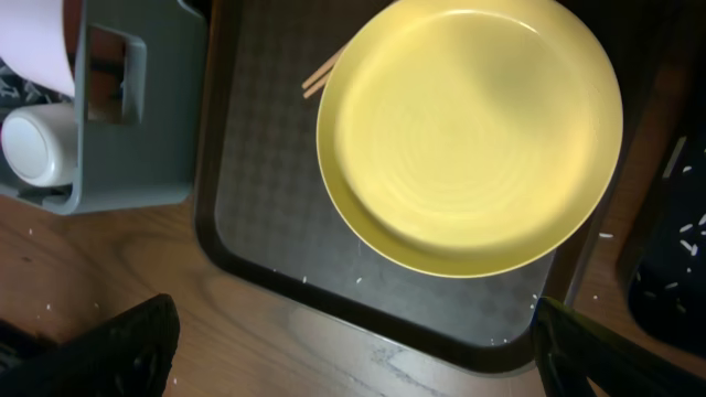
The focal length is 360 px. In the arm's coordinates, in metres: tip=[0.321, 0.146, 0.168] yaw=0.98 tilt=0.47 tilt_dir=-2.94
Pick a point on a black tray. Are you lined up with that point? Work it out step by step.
Black tray: pixel (276, 236)
Where the gripper would land: (432, 223)
Gap right in the image ≈ -0.131 m
Gap up in the image ≈ -0.022 m
Image right, in the arm's axes = (cos(yaw), sin(yaw)) = (cos(0.98), sin(0.98)) = (0.557, 0.830)
Image up, in the arm's axes = (-sin(yaw), cos(yaw)) = (-0.830, 0.557)
Move = gap right × image right + gap up × image up = -0.131 × (0.557, 0.830) + (-0.022) × (-0.830, 0.557) = (-0.055, -0.121) m
Target = tip + move = (0.321, 0.146) + (-0.055, -0.121) = (0.266, 0.025) m
Distance to move = √((-0.055)² + (-0.121)²) = 0.133 m
Lined up (within 0.02 m)? 0.133 ≥ 0.02, so no
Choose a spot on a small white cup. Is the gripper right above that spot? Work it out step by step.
Small white cup: pixel (40, 128)
Where the gripper would land: (432, 223)
Gap right in the image ≈ -0.250 m
Gap up in the image ≈ 0.064 m
Image right, in the arm's axes = (cos(yaw), sin(yaw)) = (cos(0.98), sin(0.98)) = (0.557, 0.830)
Image up, in the arm's axes = (-sin(yaw), cos(yaw)) = (-0.830, 0.557)
Move = gap right × image right + gap up × image up = -0.250 × (0.557, 0.830) + 0.064 × (-0.830, 0.557) = (-0.192, -0.172) m
Target = tip + move = (0.321, 0.146) + (-0.192, -0.172) = (0.129, -0.026) m
Distance to move = √((-0.192)² + (-0.172)²) = 0.258 m
Lined up (within 0.02 m)? 0.258 ≥ 0.02, so no
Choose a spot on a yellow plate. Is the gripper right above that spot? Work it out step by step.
Yellow plate: pixel (469, 128)
Where the gripper would land: (432, 223)
Gap right in the image ≈ 0.022 m
Gap up in the image ≈ 0.066 m
Image right, in the arm's axes = (cos(yaw), sin(yaw)) = (cos(0.98), sin(0.98)) = (0.557, 0.830)
Image up, in the arm's axes = (-sin(yaw), cos(yaw)) = (-0.830, 0.557)
Move = gap right × image right + gap up × image up = 0.022 × (0.557, 0.830) + 0.066 × (-0.830, 0.557) = (-0.043, 0.055) m
Target = tip + move = (0.321, 0.146) + (-0.043, 0.055) = (0.278, 0.201) m
Distance to move = √((-0.043)² + 0.055²) = 0.070 m
Lined up (within 0.02 m)? 0.070 ≥ 0.02, so no
